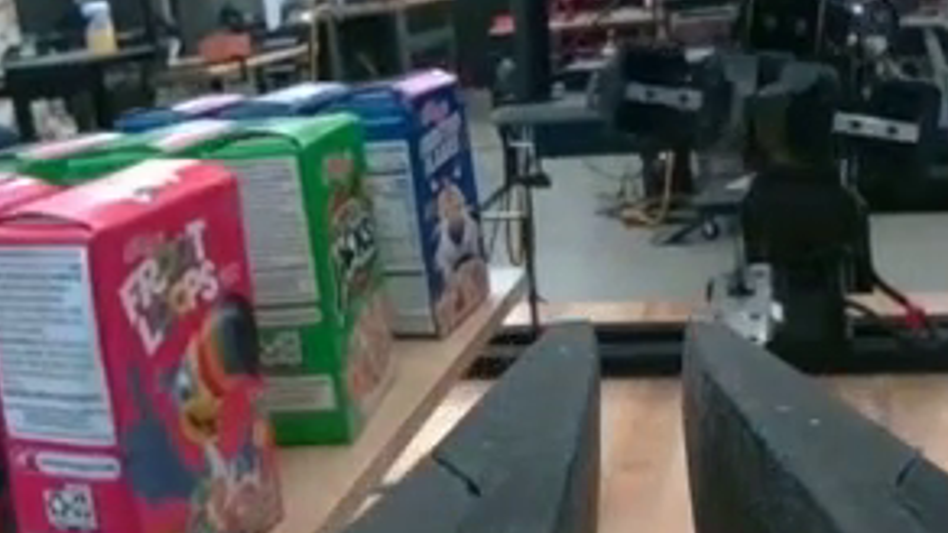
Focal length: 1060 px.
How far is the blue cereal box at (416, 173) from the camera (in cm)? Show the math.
Physical size ≈ 12.5 cm
Opposite edges: (392, 82), (456, 324)
Size in the image = √((456 − 392)² + (324 − 82)²) = 250 px
Depth = focal length × physical size / size in the image = 1060 × 12.5 / 250 = 53.0 cm
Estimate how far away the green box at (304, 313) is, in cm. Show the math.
Physical size ≈ 12.6 cm
Opposite edges: (275, 122), (324, 443)
Size in the image = √((324 − 275)² + (443 − 122)²) = 325 px
Depth = focal length × physical size / size in the image = 1060 × 12.6 / 325 = 41.1 cm
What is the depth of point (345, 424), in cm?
40.9
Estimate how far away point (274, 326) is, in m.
0.401
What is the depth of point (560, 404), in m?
0.084
